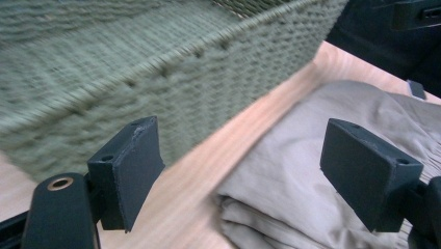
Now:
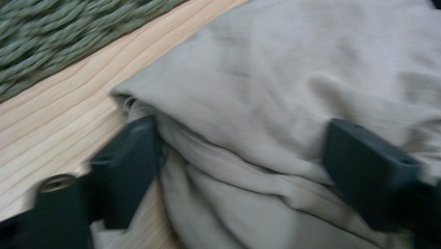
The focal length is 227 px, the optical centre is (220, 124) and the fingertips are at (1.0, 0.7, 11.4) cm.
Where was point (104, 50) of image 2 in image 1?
[189, 153]
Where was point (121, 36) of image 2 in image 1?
[197, 143]
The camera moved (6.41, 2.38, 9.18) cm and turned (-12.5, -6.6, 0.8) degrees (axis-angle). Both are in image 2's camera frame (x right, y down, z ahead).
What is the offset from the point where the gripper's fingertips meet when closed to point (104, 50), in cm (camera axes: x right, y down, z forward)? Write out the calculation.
Match in image 1: (189, 153)
Lens distortion: small
With the camera's turn undone = (189, 153) rotated by (12.5, 6.6, -0.8) degrees = (216, 103)
Shift in x = 216 − 104 = 112 px
Pixels from centre = 216 − 220 = -4 px
Depth = (focal length × move right − pixels from centre × move ahead) ÷ shift = (227 × 6.41 − (-4) × 9.18) ÷ 112 = (1455.07 − (-36.72)) ÷ 112 = 1491.79 ÷ 112 = 13.3 cm
Right of the camera = (x − centre x) × depth ÷ focal length = (104 − 220) × 13.3 ÷ 227 = -6.8 cm
Down from the camera = (y − centre y) × depth ÷ focal length = (50 − 124) × 13.3 ÷ 227 = -4.3 cm
From the fingertips = (right, down, depth) − fingertips = (-6.8, -4.3, 13.3) − (1.0, 0.7, 11.4) = (-7.8, -5.0, 1.9) cm
Between the fingers? no
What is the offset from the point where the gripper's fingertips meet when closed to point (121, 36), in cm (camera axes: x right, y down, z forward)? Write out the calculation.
Match in image 1: (197, 143)
Lens distortion: small
With the camera's turn undone = (197, 143) rotated by (12.5, 6.6, -0.8) degrees = (223, 93)
Shift in x = 223 − 121 = 102 px
Pixels from centre = 223 − 220 = 3 px
Depth = (focal length × move right − pixels from centre × move ahead) ÷ shift = (227 × 6.41 − 3 × 9.18) ÷ 102 = (1455.07 − 27.54) ÷ 102 = 1427.53 ÷ 102 = 14.0 cm
Right of the camera = (x − centre x) × depth ÷ focal length = (121 − 220) × 14.0 ÷ 227 = -6.1 cm
Down from the camera = (y − centre y) × depth ÷ focal length = (36 − 124) × 14.0 ÷ 227 = -5.4 cm
From the fingertips = (right, down, depth) − fingertips = (-6.1, -5.4, 14.0) − (1.0, 0.7, 11.4) = (-7.1, -6.1, 2.6) cm
Between the fingers? no
